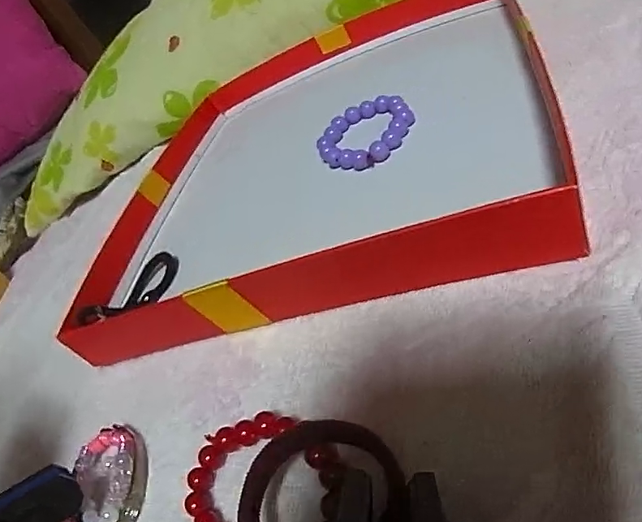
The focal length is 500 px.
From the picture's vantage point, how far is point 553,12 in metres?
0.290

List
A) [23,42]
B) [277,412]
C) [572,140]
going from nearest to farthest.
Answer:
[277,412]
[572,140]
[23,42]

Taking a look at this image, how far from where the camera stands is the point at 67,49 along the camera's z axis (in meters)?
0.878

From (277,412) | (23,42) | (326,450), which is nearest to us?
(326,450)

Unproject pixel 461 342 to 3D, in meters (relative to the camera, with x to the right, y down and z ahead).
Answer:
(0.044, 0.025, 0.149)

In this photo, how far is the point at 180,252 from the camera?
29.4cm

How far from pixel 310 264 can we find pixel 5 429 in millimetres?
311

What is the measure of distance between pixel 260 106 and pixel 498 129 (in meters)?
0.234

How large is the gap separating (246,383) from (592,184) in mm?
155

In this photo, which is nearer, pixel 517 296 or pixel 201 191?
pixel 517 296

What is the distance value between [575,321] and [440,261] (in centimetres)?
4.8

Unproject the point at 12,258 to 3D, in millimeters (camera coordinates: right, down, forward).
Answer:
(-495, -27, 691)

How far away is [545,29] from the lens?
0.277 m

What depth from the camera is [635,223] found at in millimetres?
145

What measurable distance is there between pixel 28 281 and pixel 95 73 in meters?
0.279

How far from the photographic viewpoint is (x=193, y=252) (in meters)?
0.284

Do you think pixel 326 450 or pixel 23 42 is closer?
pixel 326 450

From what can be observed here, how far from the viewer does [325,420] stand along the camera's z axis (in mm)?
150

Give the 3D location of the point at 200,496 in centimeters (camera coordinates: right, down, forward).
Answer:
(-4.5, 8.2, 16.0)

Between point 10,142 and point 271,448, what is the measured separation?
0.940m

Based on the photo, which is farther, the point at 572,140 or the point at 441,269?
the point at 572,140

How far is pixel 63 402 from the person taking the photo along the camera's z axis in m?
0.281

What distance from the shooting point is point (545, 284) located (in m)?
0.147
